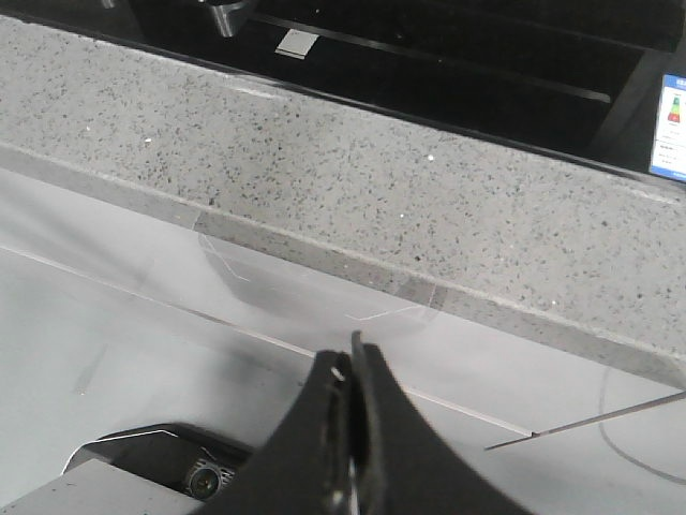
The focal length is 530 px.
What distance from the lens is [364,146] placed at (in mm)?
288

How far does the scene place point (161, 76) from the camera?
12.35 inches

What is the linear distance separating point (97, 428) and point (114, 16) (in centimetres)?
79.6

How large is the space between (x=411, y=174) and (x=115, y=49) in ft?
0.645

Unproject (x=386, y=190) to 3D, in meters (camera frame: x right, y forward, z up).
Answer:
(0.025, 0.276, 0.029)

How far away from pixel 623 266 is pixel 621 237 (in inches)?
0.59

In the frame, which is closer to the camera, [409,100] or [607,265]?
[607,265]

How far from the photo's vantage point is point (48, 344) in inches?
37.83

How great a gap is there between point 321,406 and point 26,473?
103.7cm

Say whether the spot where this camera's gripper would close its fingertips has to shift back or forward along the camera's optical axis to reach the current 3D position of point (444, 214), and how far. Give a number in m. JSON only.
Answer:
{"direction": "forward", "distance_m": 0.153}

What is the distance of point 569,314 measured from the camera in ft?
0.806

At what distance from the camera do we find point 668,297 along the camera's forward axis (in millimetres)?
247

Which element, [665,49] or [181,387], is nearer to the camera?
[665,49]

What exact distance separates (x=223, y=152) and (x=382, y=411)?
231 mm

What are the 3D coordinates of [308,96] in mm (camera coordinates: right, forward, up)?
(-18, 304, 86)

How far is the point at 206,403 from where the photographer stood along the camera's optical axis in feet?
3.042

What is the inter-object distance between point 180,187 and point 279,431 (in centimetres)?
22.3

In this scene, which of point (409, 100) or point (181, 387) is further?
point (181, 387)

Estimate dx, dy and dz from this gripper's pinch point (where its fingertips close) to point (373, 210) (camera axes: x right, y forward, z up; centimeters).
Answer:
(1.5, 15.5, 5.0)

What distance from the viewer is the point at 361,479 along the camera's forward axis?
92 mm

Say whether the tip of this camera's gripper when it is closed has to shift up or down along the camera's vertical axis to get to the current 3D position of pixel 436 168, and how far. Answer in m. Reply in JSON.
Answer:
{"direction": "up", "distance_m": 0.072}

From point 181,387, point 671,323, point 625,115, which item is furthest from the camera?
point 181,387

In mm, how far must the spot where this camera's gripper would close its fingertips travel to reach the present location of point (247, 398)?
861

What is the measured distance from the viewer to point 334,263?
0.892 ft

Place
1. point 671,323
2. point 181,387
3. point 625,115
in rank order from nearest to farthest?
point 671,323 < point 625,115 < point 181,387

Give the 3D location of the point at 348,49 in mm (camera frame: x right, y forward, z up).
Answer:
(5, 310, 114)

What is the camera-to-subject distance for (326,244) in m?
0.265
